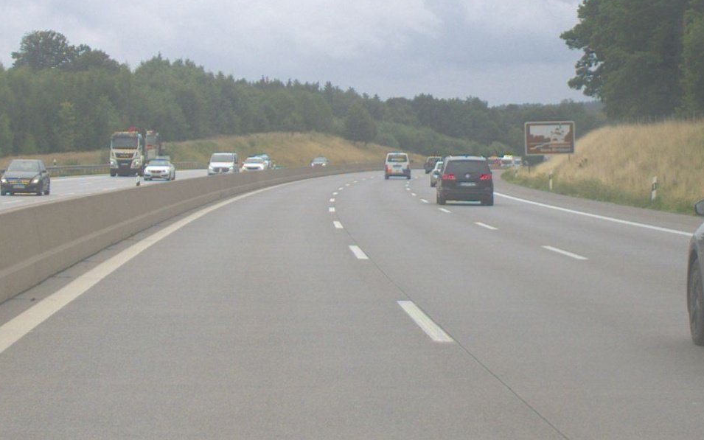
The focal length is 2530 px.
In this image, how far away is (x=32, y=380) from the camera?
16940 mm

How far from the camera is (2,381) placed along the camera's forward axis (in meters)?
16.7

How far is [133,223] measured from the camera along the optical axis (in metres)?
43.5

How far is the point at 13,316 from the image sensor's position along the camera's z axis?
23.4 meters

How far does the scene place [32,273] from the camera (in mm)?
27015
